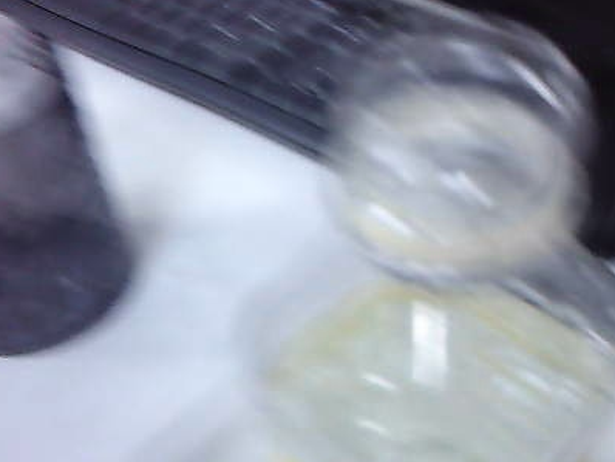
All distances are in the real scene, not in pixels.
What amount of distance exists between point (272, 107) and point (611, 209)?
174 mm

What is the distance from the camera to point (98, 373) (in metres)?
0.276

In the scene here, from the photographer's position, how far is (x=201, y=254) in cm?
31.9

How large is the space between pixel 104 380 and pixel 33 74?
0.365 ft

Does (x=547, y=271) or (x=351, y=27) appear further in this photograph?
(x=351, y=27)

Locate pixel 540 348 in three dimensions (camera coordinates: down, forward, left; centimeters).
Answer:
(4.5, 26.2, -9.0)

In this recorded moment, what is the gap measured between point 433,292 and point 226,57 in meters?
0.195

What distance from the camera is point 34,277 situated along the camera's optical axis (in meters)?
0.262

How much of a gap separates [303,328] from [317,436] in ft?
0.165

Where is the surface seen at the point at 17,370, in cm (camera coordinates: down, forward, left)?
(5.4, 28.1, 11.0)

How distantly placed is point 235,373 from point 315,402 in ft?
0.113

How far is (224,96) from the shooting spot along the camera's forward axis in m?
0.378

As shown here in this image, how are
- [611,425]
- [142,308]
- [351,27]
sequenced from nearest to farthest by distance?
[611,425] → [142,308] → [351,27]

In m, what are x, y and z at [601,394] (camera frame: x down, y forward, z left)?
(0.059, 0.243, -0.107)

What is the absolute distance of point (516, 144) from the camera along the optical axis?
0.917 feet

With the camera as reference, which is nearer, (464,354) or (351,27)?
(464,354)

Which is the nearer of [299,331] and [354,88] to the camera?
[299,331]

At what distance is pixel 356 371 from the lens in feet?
0.864

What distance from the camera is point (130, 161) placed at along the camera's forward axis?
1.242 ft

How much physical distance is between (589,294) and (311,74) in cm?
19.0

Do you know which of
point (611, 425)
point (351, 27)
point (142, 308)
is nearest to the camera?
point (611, 425)

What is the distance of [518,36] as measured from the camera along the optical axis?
271 mm

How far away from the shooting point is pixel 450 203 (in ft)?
0.931
